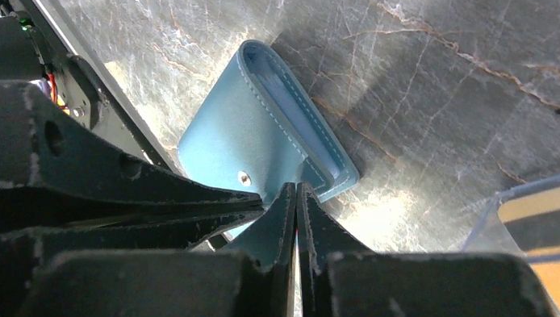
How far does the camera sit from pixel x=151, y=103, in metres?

0.267 m.

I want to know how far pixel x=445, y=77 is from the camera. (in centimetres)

10.9 cm.

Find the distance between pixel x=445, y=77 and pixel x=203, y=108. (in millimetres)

113 mm.

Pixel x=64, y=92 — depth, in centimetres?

36.7 cm.

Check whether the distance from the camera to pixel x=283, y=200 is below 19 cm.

Yes.

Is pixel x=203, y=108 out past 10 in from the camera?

No.

